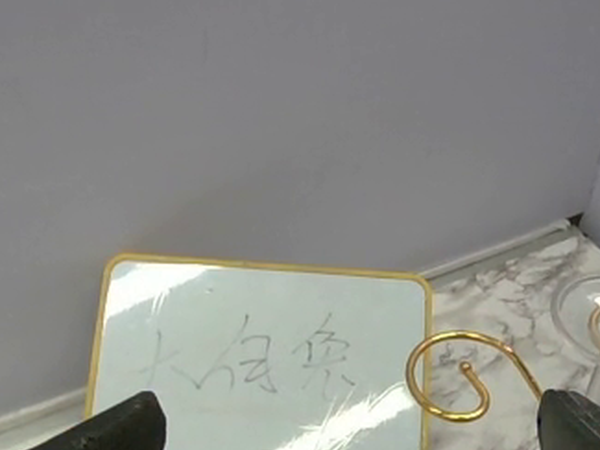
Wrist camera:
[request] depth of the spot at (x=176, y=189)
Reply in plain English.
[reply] The camera sees the spot at (x=176, y=189) at a depth of 0.673 m.
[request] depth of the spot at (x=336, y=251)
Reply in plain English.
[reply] The camera sees the spot at (x=336, y=251) at a depth of 0.813 m.
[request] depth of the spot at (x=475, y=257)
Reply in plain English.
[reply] The camera sees the spot at (x=475, y=257) at a depth of 0.911 m.
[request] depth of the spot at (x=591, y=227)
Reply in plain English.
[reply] The camera sees the spot at (x=591, y=227) at a depth of 1.012 m.
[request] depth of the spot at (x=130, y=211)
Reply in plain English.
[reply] The camera sees the spot at (x=130, y=211) at a depth of 0.662 m.
